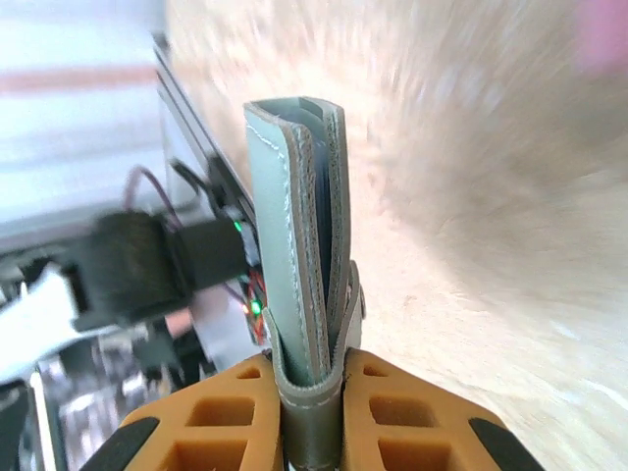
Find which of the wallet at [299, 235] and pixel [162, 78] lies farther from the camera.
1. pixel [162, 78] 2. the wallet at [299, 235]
1

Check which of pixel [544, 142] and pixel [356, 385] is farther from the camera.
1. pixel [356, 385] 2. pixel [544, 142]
2

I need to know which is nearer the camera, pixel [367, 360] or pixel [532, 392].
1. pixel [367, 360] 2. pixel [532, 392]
1

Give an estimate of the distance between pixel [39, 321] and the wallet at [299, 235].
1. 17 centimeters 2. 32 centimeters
2

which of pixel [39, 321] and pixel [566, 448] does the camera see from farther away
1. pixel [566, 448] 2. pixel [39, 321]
2

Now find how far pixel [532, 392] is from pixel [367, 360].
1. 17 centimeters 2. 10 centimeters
2

